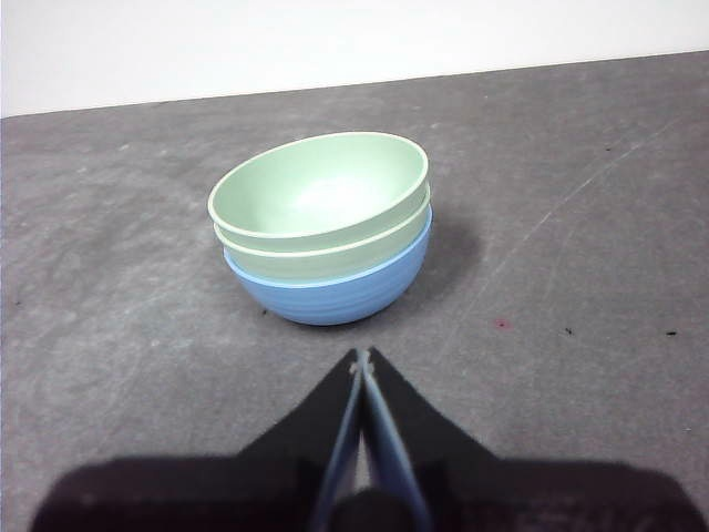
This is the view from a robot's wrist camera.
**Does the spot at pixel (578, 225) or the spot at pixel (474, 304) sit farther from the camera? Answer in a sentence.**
Comparing the spot at pixel (474, 304) and the spot at pixel (578, 225), the more distant object is the spot at pixel (578, 225).

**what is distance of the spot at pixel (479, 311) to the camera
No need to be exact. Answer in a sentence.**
Looking through the camera, the spot at pixel (479, 311) is about 316 millimetres away.

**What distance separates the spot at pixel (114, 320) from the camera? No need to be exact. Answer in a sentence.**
In this image, the depth of the spot at pixel (114, 320) is roughly 365 millimetres.

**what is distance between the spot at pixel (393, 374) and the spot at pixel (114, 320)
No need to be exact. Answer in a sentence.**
The distance of the spot at pixel (393, 374) from the spot at pixel (114, 320) is about 314 millimetres.

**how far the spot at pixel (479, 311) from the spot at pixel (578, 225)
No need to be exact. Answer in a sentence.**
Between the spot at pixel (479, 311) and the spot at pixel (578, 225), the distance is 120 millimetres.

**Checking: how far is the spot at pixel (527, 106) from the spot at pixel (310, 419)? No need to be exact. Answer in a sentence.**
The vector from the spot at pixel (527, 106) to the spot at pixel (310, 419) has a length of 572 millimetres.

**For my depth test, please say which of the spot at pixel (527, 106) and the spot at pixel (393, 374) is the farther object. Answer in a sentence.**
Between the spot at pixel (527, 106) and the spot at pixel (393, 374), the object deeper in the scene is the spot at pixel (527, 106).

